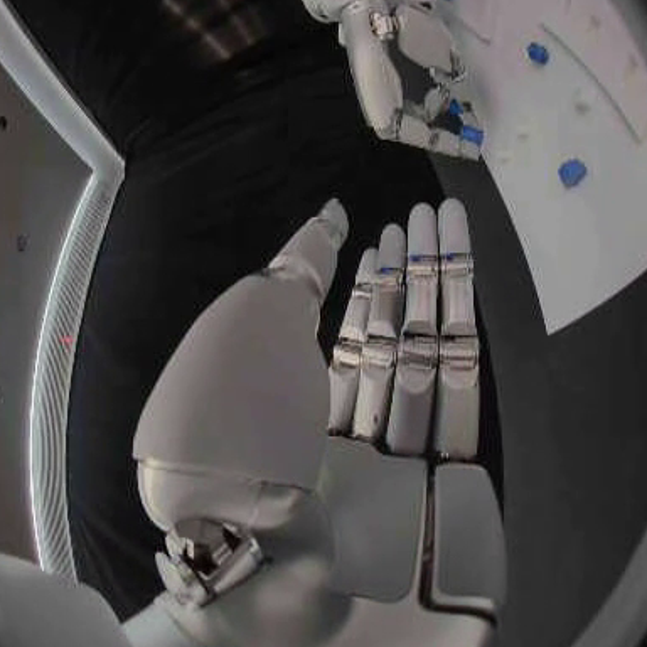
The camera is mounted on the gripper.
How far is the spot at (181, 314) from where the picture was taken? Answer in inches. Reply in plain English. 27.7 in or so.
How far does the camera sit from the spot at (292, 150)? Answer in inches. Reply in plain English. Its depth is about 32.8 in.
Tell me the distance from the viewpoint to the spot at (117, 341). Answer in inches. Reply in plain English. It's roughly 26.8 in from the lens.
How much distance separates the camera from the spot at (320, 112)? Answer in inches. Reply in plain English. Approximately 34.7 in.
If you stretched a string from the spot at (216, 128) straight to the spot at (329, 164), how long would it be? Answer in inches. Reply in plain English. 29.6 in or so.
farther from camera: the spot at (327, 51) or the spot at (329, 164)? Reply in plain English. I'd go with the spot at (327, 51).
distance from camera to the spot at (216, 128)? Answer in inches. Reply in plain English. Maybe 39.1 in.
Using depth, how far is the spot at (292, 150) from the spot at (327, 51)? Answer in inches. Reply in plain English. I get 28.5 in.
